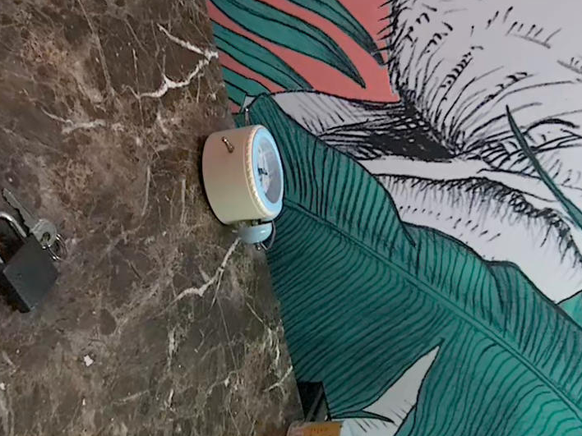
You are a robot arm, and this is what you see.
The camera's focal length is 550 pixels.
Between the pale round alarm clock and the padlock at (x=25, y=274), the object deeper in the scene is the pale round alarm clock.
The estimated width of the pale round alarm clock is 0.078 m.
